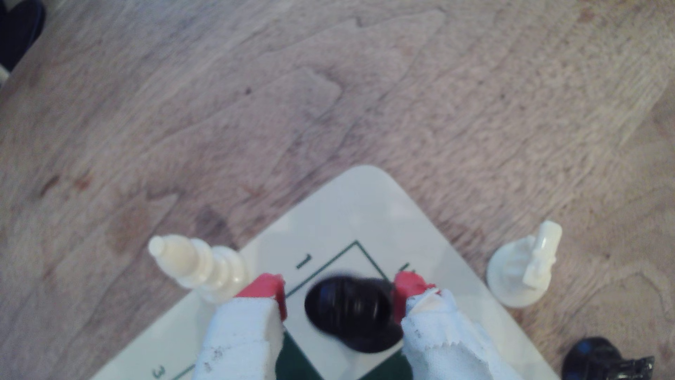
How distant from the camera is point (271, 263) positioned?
14.9 centimetres

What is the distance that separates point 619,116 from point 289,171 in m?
0.137

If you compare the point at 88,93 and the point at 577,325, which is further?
the point at 88,93

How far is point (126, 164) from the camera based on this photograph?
0.175 meters

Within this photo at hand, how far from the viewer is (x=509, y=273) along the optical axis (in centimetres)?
12.0

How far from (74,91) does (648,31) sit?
0.329 metres

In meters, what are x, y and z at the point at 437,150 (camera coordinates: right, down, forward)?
(0.029, -0.017, 0.153)

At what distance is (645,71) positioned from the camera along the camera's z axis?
148mm

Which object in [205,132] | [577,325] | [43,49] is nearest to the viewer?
[577,325]

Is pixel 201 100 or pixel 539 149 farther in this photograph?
pixel 201 100

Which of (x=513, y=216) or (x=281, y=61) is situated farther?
(x=281, y=61)

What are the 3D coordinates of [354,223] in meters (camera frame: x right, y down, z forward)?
(0.000, 0.008, 0.149)

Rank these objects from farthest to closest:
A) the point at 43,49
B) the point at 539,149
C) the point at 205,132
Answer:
1. the point at 43,49
2. the point at 205,132
3. the point at 539,149

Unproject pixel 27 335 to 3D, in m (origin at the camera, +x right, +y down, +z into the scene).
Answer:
(-0.182, 0.076, 0.157)

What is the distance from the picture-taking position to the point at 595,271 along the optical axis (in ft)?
0.424

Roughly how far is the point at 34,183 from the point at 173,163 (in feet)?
0.377

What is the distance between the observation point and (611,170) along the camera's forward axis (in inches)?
5.47

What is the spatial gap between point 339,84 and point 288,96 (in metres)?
0.021

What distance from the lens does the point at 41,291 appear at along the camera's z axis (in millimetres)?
163

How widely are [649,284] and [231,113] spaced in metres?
0.183

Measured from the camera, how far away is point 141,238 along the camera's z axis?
0.530 feet

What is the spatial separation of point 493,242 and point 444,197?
23 mm

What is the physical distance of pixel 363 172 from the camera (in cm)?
15.4
